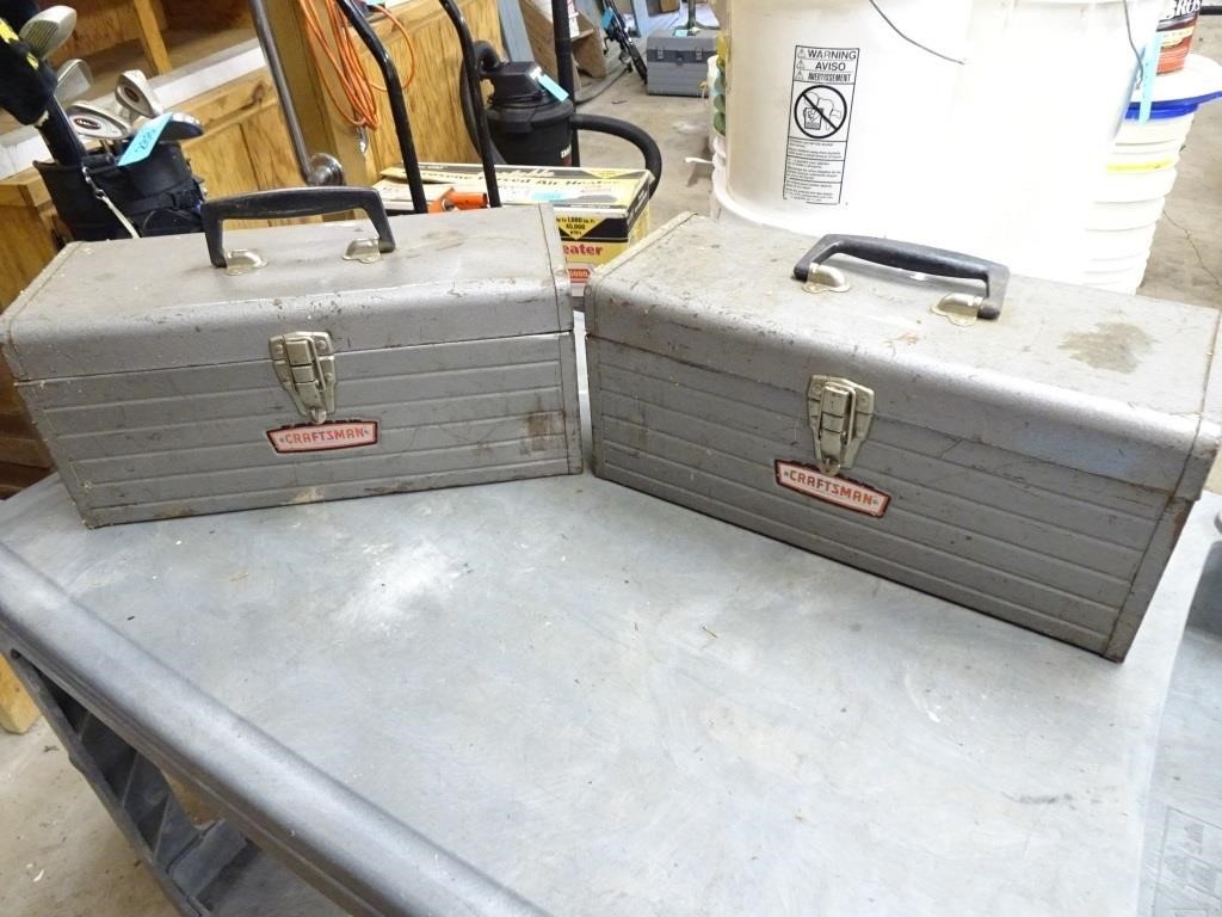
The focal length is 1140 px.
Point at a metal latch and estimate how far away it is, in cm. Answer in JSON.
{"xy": [838, 420], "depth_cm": 76.8}
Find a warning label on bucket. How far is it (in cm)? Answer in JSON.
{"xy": [819, 122], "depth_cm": 105.6}
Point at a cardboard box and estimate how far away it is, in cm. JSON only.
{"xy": [571, 195], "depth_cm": 143.9}
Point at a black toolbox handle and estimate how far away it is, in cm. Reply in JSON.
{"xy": [913, 262], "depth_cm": 80.0}
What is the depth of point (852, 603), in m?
0.807
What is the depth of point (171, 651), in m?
0.792
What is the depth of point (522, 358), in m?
0.845
